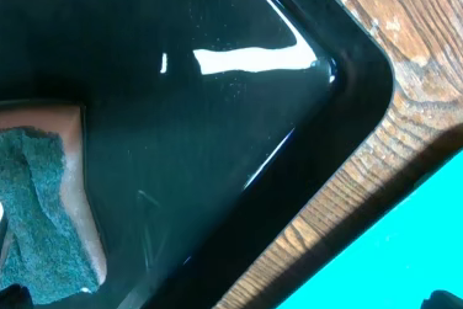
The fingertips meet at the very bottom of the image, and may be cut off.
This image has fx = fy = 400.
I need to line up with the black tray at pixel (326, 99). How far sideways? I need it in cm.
5.4 cm right
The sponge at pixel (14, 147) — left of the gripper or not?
yes
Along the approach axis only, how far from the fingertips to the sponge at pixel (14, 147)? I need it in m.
0.077 m
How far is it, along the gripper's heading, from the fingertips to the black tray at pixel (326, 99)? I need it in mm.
141 mm
